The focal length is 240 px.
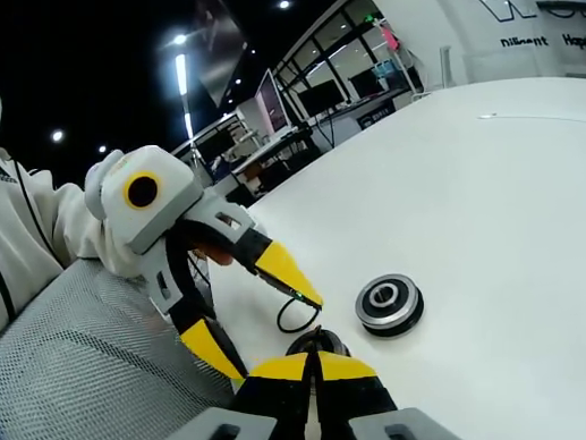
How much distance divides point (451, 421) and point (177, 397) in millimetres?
198

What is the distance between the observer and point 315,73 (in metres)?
4.239

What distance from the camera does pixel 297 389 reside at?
0.220 feet

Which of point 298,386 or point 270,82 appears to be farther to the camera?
point 270,82

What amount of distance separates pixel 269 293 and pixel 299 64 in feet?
17.536

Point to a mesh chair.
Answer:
(81, 348)

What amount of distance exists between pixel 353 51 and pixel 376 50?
19.93 inches

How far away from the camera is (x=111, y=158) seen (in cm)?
15.7

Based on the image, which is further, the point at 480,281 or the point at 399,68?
the point at 399,68

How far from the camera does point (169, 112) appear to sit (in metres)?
3.873

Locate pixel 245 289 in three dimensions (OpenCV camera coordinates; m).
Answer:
(-0.060, 0.086, 0.287)

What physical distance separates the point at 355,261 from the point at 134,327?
0.231m

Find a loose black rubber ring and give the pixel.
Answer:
[297, 316]

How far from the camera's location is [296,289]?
0.137 m

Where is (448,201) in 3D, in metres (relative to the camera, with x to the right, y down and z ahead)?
(0.156, -0.022, 0.206)

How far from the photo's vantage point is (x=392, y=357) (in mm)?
116

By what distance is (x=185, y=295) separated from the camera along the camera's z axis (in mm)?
143

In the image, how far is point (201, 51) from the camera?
79.3cm

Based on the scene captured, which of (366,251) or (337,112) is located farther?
(337,112)
